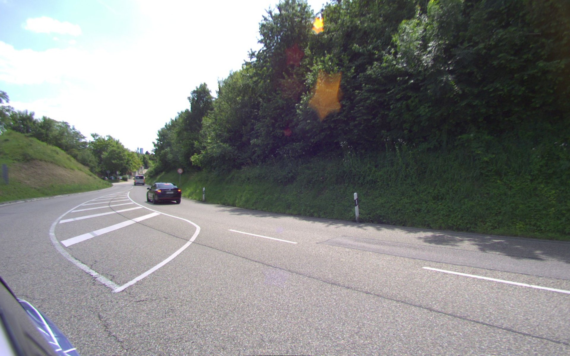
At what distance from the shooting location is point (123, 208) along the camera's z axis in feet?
63.4

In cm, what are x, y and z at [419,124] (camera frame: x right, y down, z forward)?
(578, -212, 1232)

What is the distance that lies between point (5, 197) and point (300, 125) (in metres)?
22.9

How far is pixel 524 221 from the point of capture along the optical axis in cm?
839

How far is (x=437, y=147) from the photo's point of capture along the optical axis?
466 inches

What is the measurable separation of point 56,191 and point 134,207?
18.2 meters

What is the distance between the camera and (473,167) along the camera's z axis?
10424mm

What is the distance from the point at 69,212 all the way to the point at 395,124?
1769 cm

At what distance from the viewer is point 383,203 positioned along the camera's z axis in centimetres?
1147

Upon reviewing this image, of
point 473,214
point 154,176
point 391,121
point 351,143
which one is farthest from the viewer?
point 154,176

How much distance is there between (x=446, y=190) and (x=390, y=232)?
2896mm

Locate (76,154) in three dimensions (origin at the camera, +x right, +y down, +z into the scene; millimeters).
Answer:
(-48078, -5203, 69657)

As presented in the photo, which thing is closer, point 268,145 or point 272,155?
point 268,145

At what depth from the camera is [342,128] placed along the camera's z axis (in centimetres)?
1471

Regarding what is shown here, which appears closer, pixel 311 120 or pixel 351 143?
pixel 351 143

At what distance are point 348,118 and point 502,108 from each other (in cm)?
590

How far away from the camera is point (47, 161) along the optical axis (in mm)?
38209

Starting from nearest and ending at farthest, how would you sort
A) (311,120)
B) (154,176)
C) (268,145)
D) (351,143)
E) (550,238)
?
(550,238), (351,143), (311,120), (268,145), (154,176)

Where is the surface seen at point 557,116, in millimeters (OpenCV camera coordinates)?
(9956, -2105, 10635)

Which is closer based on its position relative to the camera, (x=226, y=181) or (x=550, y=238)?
(x=550, y=238)

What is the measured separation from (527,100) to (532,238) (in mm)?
5567

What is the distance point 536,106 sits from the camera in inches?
401

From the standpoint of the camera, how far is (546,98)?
375 inches
